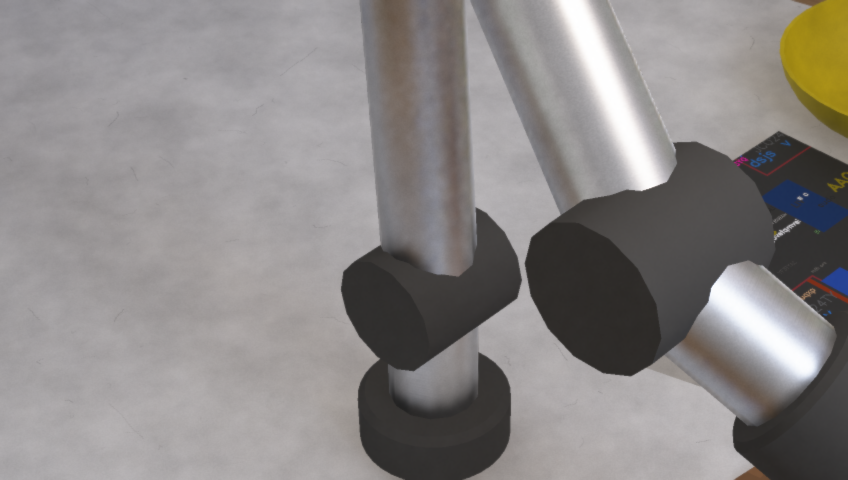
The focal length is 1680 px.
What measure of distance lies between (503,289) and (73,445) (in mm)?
262

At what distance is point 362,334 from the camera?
870 millimetres

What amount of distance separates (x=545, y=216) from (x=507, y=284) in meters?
0.235

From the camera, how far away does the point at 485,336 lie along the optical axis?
99.6 cm

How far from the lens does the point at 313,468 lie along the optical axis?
912mm

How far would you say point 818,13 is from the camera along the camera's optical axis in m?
1.201

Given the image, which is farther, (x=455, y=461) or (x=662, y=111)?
(x=662, y=111)

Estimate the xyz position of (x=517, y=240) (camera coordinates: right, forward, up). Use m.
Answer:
(0.060, 1.069, 0.000)

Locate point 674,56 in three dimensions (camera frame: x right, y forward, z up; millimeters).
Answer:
(186, 1242, 136)

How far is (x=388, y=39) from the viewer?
75.8 cm

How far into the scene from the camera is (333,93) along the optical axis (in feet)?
3.978

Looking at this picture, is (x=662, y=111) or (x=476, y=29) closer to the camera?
(x=662, y=111)

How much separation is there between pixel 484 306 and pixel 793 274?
0.821 feet

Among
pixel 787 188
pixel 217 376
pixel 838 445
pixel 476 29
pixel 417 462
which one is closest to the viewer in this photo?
pixel 838 445

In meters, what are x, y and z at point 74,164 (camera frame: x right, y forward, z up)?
(-0.239, 1.148, 0.052)

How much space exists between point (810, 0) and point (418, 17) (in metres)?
2.288

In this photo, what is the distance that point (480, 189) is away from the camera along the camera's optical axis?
111.4 cm

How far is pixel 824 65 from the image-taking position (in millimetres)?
1198

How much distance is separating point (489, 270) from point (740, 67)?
1.479 ft

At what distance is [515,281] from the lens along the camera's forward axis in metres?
0.864

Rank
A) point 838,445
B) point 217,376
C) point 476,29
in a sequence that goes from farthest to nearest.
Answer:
point 476,29 > point 217,376 > point 838,445

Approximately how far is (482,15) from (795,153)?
0.524m

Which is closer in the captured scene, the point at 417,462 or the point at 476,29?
the point at 417,462
